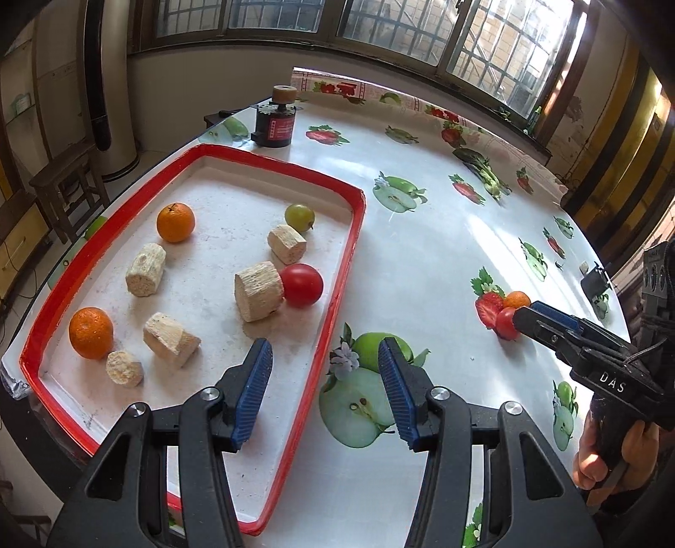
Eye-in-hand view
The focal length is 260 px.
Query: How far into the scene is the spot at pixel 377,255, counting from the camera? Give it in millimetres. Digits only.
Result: 250
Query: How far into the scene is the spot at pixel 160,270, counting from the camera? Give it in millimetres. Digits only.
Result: 168
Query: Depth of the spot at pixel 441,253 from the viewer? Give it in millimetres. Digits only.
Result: 274
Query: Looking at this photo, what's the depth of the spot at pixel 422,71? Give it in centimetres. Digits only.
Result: 97.9
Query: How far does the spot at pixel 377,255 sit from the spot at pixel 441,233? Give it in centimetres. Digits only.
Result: 11.0
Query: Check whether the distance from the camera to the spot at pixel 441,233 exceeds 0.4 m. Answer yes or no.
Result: No.
